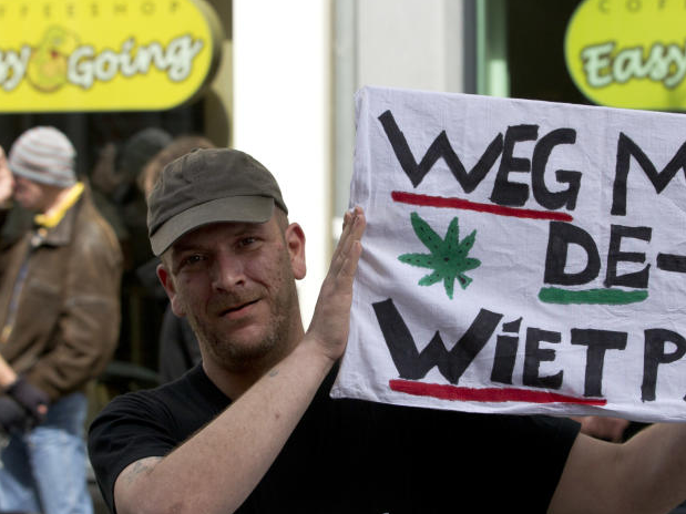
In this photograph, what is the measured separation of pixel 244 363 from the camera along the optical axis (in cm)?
391

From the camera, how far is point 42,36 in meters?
12.3

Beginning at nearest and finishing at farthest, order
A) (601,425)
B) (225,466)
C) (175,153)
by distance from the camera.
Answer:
(225,466), (601,425), (175,153)

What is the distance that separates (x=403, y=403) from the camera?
3.97 meters

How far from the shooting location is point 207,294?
3.88 m

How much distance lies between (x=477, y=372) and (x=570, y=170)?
0.39m

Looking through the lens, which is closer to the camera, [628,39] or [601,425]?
[601,425]

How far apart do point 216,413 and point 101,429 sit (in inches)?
7.3

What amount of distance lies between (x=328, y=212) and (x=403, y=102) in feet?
22.6

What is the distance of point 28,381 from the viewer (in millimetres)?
10067

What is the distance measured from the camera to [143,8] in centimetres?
1207

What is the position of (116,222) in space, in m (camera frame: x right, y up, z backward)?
(-1.08, 0.17, -11.86)

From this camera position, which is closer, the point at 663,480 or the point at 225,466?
the point at 225,466

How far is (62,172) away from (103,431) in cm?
671

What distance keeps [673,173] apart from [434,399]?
0.58m

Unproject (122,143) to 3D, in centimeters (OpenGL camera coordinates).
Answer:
(-107, 55, -1210)

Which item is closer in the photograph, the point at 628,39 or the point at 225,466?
the point at 225,466

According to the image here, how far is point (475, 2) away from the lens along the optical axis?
11099mm

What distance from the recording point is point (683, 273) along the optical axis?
4.18 m

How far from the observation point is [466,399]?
13.3 feet

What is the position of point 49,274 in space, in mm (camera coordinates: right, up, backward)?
(-1198, -70, -10154)

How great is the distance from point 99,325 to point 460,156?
6255 millimetres

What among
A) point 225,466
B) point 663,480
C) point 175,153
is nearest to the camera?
point 225,466
